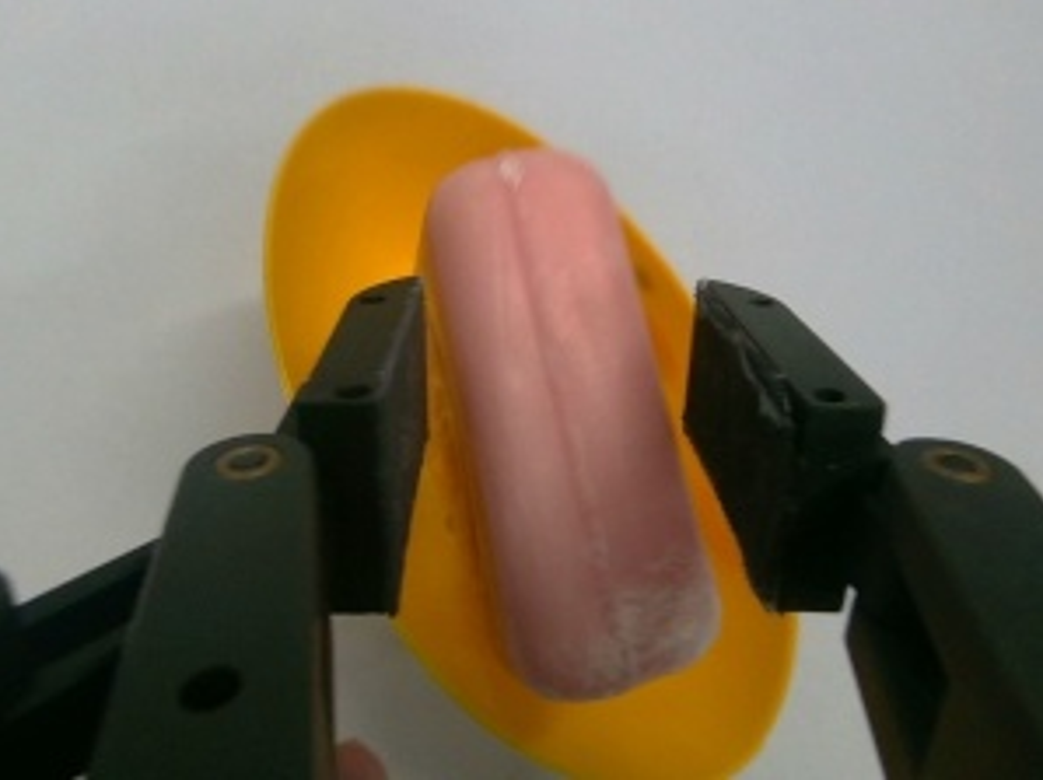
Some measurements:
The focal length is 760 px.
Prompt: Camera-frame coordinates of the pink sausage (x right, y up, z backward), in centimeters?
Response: (1.3, -3.2, -10.4)

